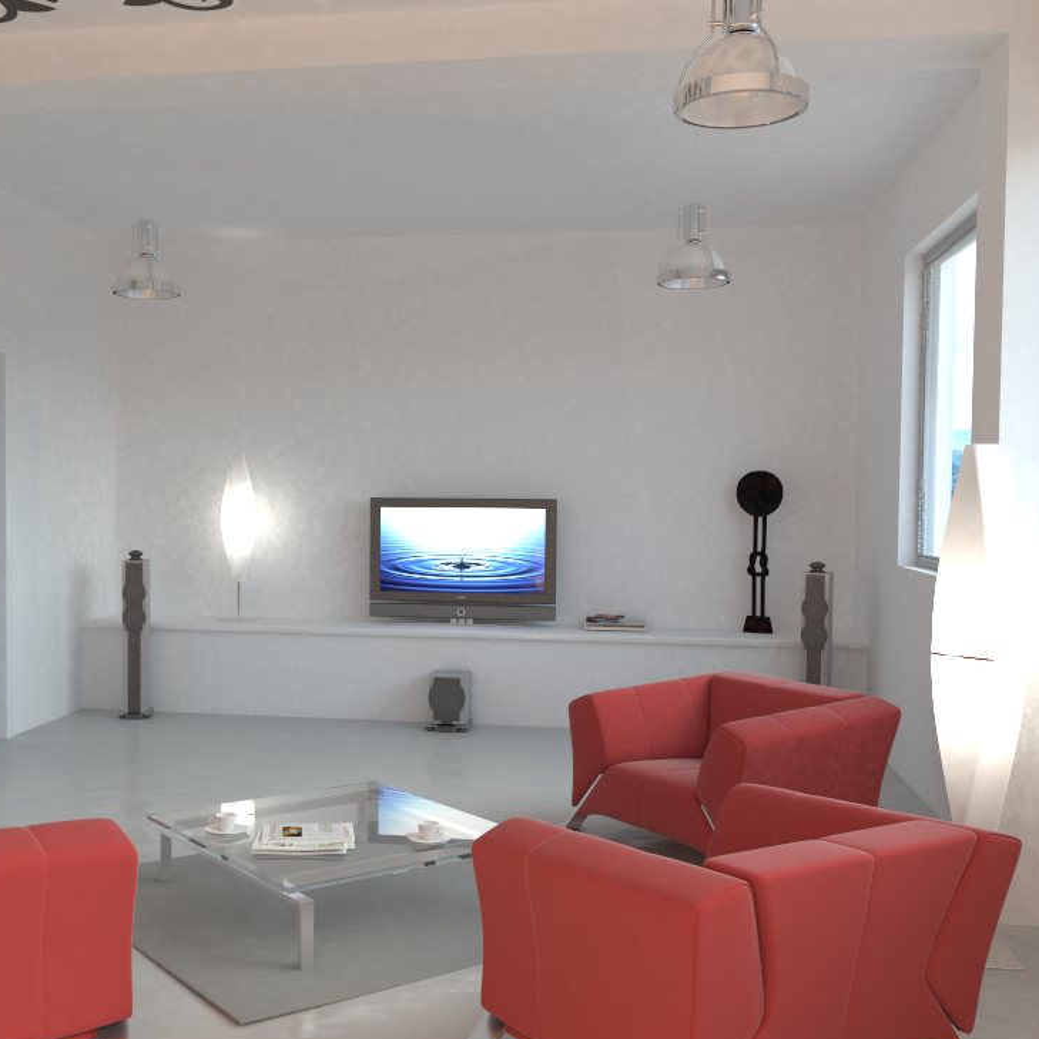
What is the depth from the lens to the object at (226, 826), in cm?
483.2
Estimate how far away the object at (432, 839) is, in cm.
473.6
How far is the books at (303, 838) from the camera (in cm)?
470.9
